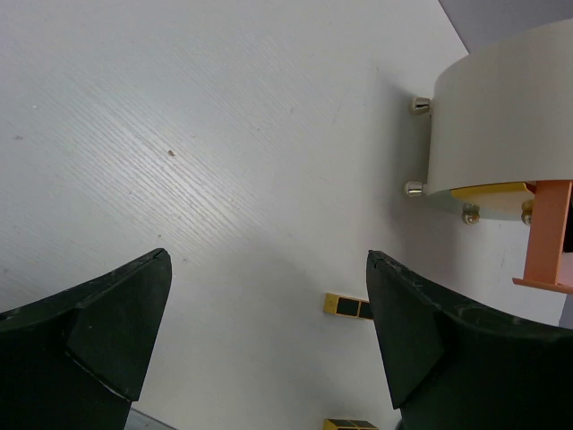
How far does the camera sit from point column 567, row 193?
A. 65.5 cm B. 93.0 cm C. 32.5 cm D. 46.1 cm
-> C
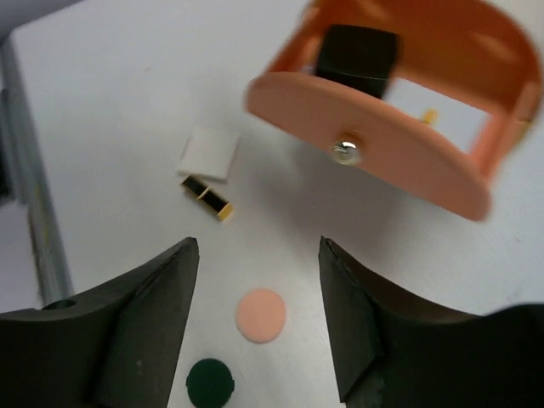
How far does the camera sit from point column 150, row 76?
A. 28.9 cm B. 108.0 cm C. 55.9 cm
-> C
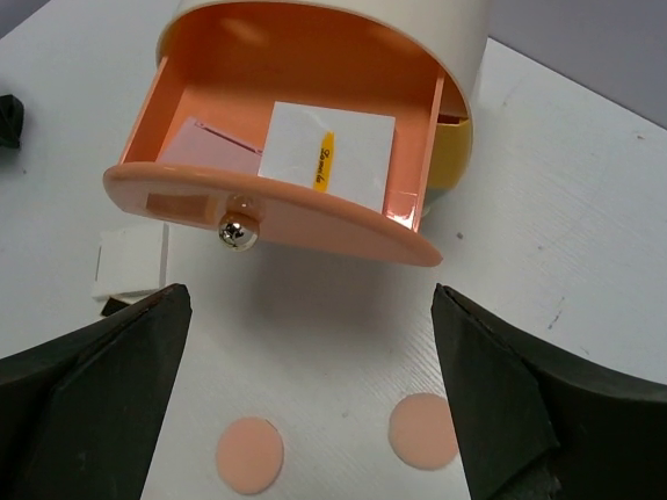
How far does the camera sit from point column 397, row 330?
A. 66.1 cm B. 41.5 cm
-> B
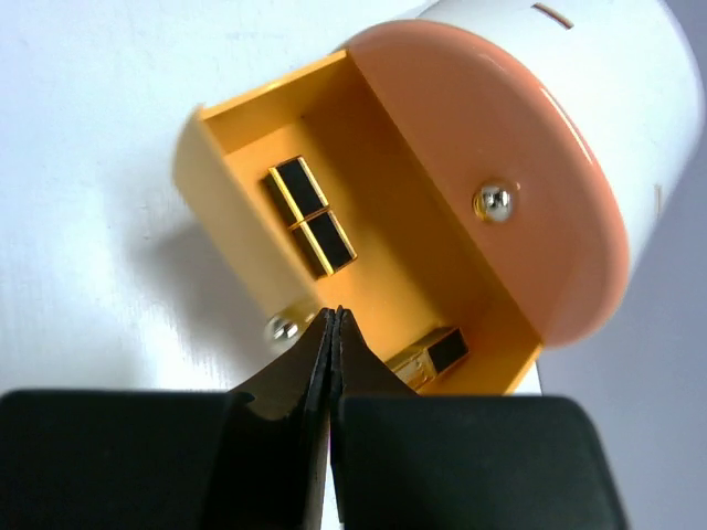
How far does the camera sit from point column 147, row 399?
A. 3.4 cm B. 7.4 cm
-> A
